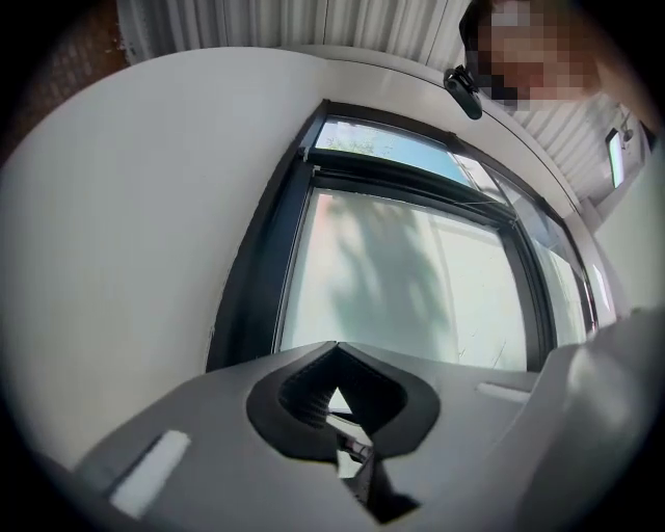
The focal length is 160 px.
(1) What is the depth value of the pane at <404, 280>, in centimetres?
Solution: approx. 36.9 cm
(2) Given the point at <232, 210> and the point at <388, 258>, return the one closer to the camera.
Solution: the point at <232, 210>
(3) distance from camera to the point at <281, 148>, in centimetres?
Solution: approx. 37.5 cm
